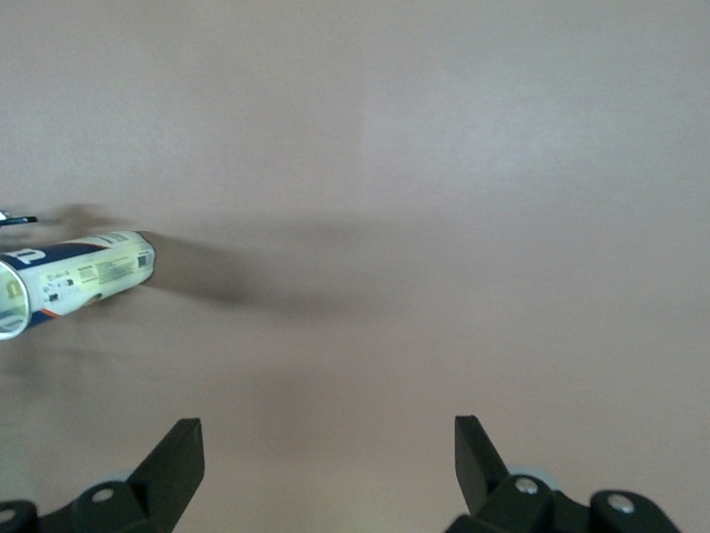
> Camera-to-pixel x=624, y=424 range? A rough figure will do. Spell it out.
twenty-two inches
> What's the depth of pixel x=148, y=88 in this frame? A rough figure will do. Spell it out.
twenty-one inches
> Is pixel x=168, y=96 more in the foreground than pixel x=282, y=420?
yes
> what depth is pixel x=453, y=153 at
A rough figure will do. Spell it out.
twenty inches
